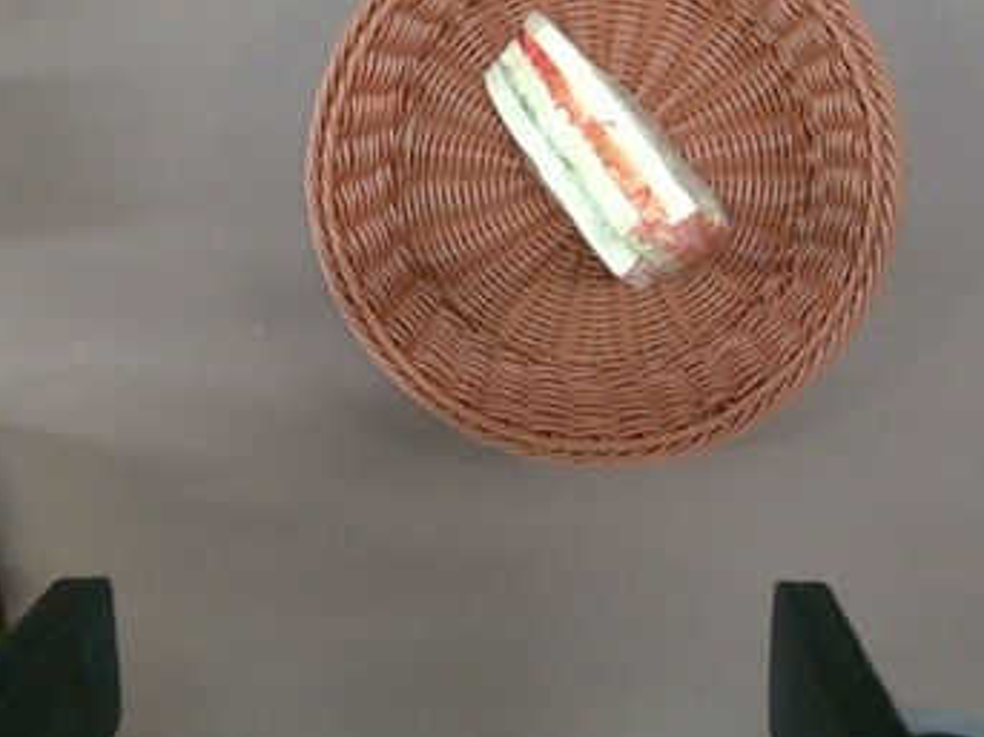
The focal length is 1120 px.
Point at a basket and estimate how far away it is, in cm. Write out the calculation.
Position in the image: (400, 230)
Endpoints: (367, 1), (844, 341)
Apparent size = √((844 − 367)² + (341 − 1)²) = 586 px
Actual size ≈ 28.9 cm
Distance = focal length × actual size ÷ apparent size = 1120 × 28.9 ÷ 586 = 55.2 cm
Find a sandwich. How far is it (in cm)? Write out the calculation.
Position in the image: (601, 153)
Endpoints: (549, 189), (638, 112)
Apparent size = √((638 − 549)² + (189 − 112)²) = 118 px
Actual size ≈ 5.3 cm
Distance = focal length × actual size ÷ apparent size = 1120 × 5.3 ÷ 118 = 50.3 cm
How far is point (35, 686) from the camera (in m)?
0.12
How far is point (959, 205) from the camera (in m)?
0.60
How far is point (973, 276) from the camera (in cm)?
60.7
